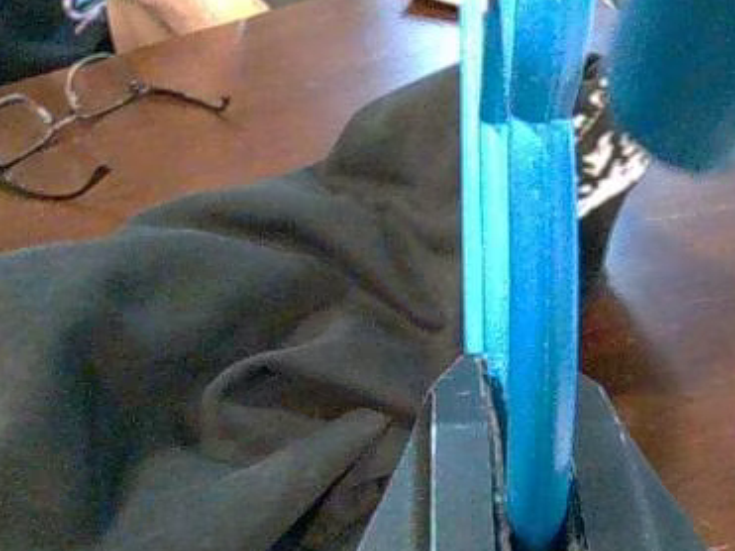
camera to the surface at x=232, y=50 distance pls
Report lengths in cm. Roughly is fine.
Around 64 centimeters
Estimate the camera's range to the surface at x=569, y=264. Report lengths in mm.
Around 66 millimeters
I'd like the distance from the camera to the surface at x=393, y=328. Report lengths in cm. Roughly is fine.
Around 28 centimeters
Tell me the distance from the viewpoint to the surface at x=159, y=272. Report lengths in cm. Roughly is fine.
Around 27 centimeters
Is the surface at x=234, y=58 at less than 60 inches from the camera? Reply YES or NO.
YES
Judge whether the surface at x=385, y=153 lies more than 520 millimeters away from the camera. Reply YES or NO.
NO
